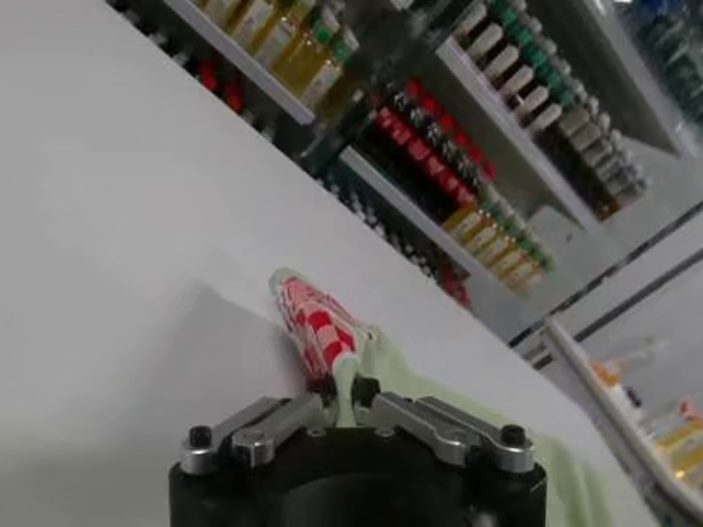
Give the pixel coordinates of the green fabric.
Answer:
(387, 384)

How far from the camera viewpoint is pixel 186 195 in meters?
0.32

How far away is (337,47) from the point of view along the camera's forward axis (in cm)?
118.6

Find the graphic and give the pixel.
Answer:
[315, 318]

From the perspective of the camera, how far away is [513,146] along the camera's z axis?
171.6 centimetres

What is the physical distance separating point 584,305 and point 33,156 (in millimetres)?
2749

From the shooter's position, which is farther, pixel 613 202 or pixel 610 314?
pixel 610 314

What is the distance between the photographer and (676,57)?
1404 millimetres

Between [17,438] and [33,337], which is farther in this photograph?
[33,337]

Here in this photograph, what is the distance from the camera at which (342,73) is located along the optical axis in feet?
4.00

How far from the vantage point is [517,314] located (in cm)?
169.8

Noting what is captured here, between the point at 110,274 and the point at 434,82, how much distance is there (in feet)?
4.86

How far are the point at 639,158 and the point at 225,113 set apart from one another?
1.71 metres

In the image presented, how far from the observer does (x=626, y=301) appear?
260.0 centimetres

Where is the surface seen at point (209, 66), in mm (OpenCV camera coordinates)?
(-374, -517, 1219)

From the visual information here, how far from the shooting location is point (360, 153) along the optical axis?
1299 millimetres

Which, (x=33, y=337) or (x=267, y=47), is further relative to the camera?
(x=267, y=47)

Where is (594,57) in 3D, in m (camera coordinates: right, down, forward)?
(0.738, -0.626, 1.507)

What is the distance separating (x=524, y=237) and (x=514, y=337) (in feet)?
1.15
